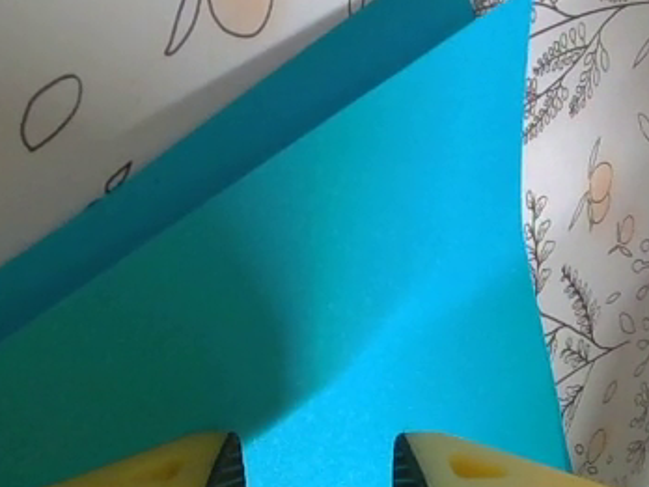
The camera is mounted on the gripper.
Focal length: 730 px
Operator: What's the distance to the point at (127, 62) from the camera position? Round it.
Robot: The depth is 7 cm.
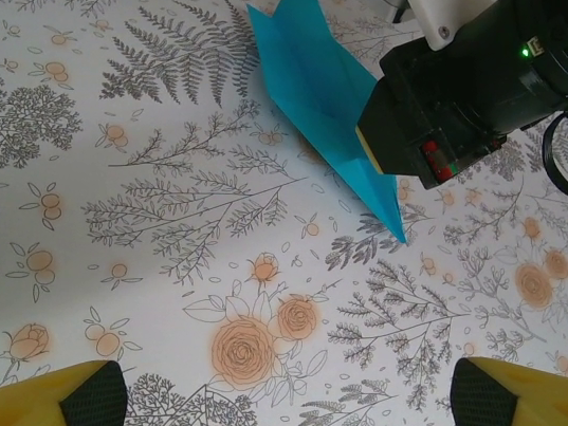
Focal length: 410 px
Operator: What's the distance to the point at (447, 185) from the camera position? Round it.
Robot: The depth is 36 cm.
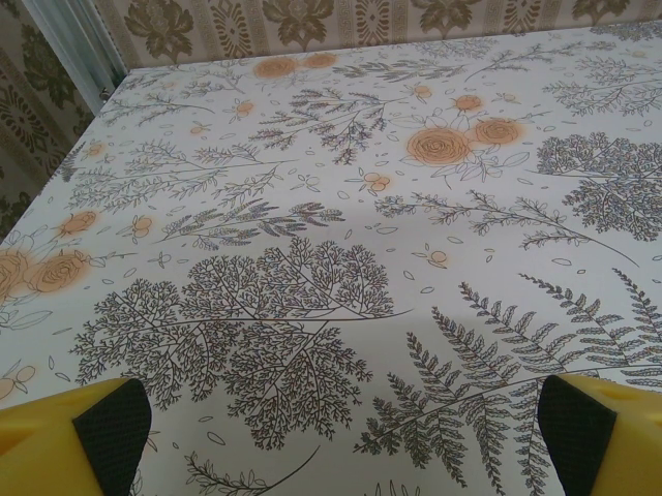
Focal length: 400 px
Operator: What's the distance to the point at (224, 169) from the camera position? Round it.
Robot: The depth is 27 cm.
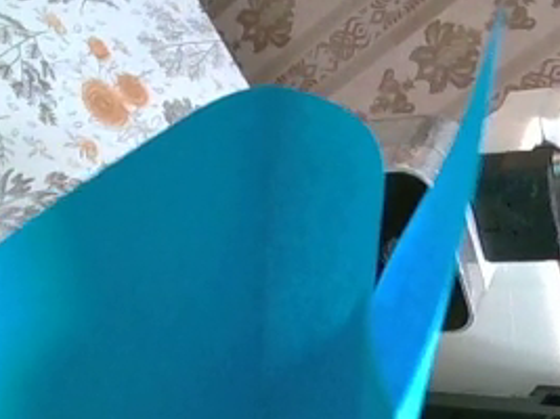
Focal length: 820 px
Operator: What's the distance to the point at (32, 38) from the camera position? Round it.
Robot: The depth is 58 cm.
